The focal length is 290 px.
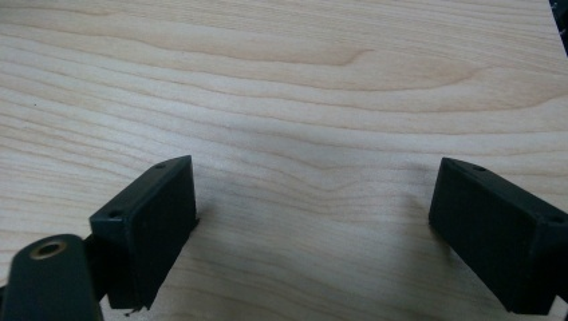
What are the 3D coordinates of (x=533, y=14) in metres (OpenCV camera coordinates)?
(0.129, -0.076, 0.150)

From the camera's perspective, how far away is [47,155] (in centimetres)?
11.3

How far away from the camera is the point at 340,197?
0.344 ft

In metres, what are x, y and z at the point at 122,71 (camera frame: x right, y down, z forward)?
(-0.074, -0.041, 0.133)

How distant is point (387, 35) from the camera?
14.3cm

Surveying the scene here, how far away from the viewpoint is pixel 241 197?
0.105 metres

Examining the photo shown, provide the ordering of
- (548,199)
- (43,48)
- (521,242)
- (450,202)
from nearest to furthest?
(521,242) < (450,202) < (548,199) < (43,48)

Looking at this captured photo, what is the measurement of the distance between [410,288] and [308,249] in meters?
0.034

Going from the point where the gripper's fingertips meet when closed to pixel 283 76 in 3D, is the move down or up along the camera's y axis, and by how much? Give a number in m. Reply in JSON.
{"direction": "up", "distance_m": 0.044}

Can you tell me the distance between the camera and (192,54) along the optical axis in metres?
0.138

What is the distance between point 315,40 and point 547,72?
10.6 centimetres

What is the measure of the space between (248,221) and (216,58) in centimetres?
8.0

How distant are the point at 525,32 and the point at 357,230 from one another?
0.449 feet

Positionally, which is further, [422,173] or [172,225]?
[422,173]

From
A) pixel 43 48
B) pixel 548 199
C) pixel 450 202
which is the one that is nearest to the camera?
pixel 450 202

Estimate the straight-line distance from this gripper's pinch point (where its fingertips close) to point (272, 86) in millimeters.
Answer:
44

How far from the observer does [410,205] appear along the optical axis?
0.103 metres

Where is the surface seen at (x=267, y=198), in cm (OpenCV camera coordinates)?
(-0.6, 1.4, 10.5)

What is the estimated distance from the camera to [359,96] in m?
0.126

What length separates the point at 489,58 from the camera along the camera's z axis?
0.446 ft

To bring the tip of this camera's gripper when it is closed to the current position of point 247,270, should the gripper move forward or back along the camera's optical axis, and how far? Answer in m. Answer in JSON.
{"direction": "back", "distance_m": 0.019}

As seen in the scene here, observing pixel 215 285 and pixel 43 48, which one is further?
pixel 43 48

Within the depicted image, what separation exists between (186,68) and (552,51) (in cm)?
17.2

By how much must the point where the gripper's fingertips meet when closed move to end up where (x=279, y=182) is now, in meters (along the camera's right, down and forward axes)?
(-0.010, 0.002, -0.005)

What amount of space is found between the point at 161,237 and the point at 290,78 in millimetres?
88

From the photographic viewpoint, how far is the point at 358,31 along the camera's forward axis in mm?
145
